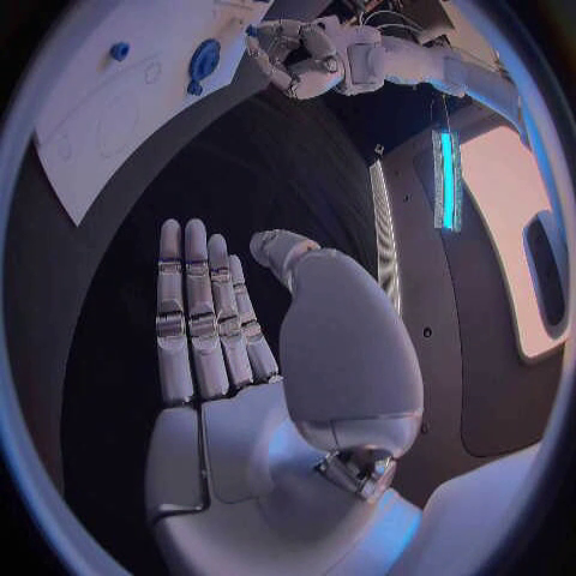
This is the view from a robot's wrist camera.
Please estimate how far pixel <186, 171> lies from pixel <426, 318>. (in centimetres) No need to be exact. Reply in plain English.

Pixel <426, 318> lies at a distance from pixel <186, 171> of about 201cm.

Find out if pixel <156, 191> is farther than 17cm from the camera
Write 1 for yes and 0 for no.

1

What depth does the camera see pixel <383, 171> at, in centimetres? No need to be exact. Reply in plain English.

The range from the camera to pixel <383, 171> is 225cm.

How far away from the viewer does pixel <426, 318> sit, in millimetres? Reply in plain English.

Along the camera's viewing axis, pixel <426, 318> is 1269mm out.

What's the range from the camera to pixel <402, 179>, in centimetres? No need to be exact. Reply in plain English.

Pixel <402, 179> is at a depth of 192cm.

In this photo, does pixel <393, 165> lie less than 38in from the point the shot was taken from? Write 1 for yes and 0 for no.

0

